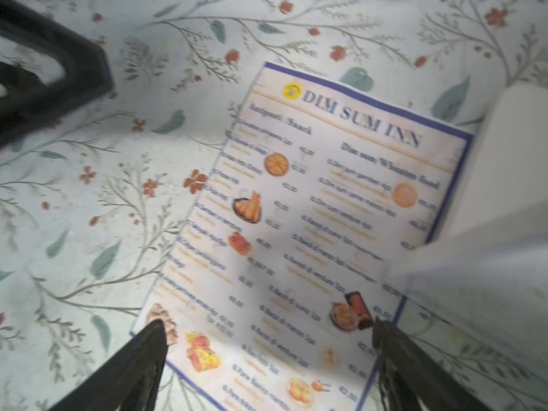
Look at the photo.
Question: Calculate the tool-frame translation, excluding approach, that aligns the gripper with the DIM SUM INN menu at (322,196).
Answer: It's 2.9 cm to the right and 2.6 cm up.

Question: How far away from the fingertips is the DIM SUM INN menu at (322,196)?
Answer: 8.0 cm from the fingertips.

